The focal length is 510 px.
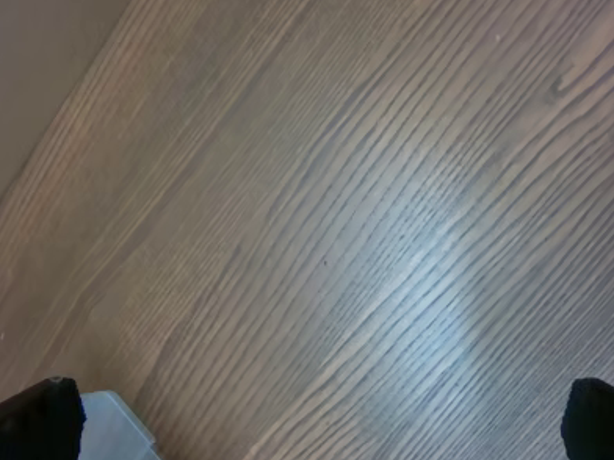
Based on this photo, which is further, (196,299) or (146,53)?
(146,53)

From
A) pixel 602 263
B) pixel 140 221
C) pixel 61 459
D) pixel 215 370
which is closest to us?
pixel 61 459

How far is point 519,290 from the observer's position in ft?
1.154

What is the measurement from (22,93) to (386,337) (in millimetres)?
405

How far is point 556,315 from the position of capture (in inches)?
13.47

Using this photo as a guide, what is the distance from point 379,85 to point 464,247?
0.143 metres

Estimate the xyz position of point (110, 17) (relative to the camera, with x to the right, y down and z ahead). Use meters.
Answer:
(-0.192, -0.207, 0.493)

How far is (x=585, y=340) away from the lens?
335mm

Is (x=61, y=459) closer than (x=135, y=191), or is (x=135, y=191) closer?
(x=61, y=459)

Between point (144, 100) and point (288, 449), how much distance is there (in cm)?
33.7

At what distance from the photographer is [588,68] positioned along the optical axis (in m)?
0.343

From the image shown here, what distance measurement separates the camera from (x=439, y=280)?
1.221 feet

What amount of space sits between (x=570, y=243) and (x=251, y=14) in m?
0.320

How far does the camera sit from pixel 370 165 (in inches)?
15.61

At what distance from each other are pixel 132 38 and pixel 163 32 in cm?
3.6

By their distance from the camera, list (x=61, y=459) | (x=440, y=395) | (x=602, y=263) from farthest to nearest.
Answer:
(x=440, y=395), (x=602, y=263), (x=61, y=459)

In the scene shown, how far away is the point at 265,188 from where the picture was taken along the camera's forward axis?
429 mm

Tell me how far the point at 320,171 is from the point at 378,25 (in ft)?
0.409

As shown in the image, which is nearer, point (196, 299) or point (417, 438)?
point (417, 438)

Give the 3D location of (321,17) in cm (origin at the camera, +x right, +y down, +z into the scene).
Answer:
(1.2, -17.7, 41.9)

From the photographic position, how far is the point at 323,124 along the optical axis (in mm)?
413

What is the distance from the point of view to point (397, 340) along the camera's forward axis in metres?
0.381

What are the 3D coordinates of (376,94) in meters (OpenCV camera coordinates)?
(0.055, -0.107, 0.398)
